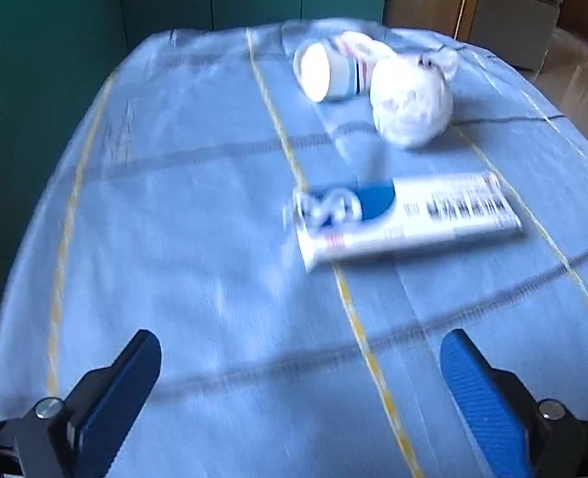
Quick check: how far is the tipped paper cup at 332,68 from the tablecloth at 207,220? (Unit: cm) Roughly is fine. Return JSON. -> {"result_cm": 17}
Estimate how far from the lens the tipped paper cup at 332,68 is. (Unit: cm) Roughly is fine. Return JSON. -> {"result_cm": 28}
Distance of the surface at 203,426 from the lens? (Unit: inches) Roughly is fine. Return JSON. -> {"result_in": 5}
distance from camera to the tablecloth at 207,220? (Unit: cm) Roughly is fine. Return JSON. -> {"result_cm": 21}
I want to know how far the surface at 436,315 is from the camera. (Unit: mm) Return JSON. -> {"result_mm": 177}
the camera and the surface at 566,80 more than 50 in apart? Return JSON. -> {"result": true}
